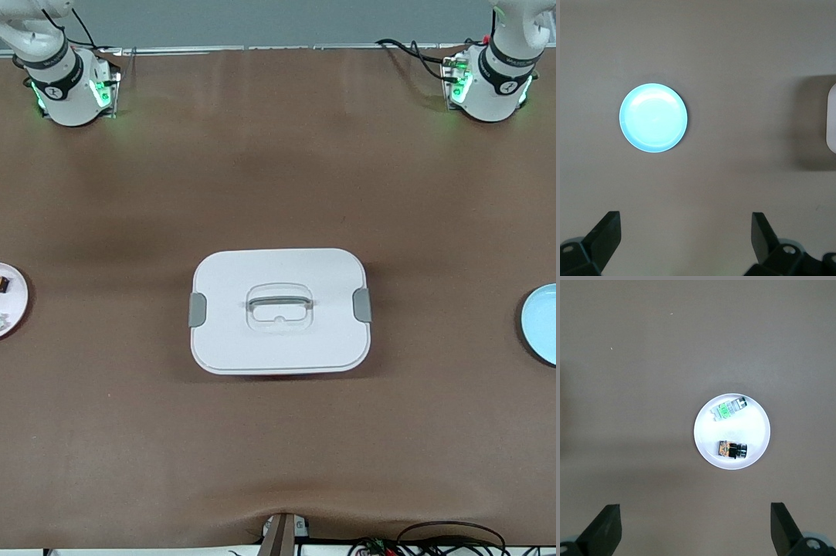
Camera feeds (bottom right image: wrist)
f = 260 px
Input: From the fingertips, how far forward (along the gripper axis) is the green-and-white component seen at column 729, row 408?
Output: 43.9 cm.
Input: How far is it from the fingertips to the orange switch seen at column 732, row 450?
Output: 44.7 cm.
Input: Tell me how to nudge the arm so it's aiming right at the green-and-white component seen at column 729, row 408.
Output: Right 5.5 cm / up 2.5 cm.
